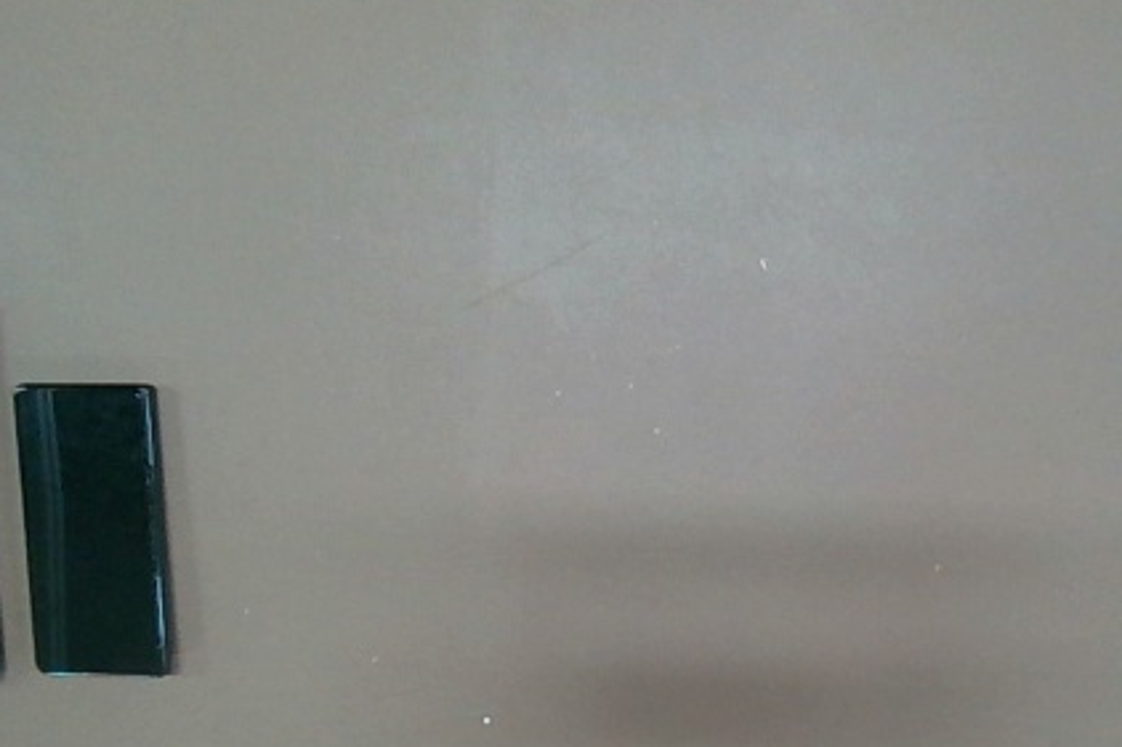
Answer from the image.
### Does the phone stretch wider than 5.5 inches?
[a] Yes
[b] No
[b]

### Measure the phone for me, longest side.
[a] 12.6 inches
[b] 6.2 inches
[b]

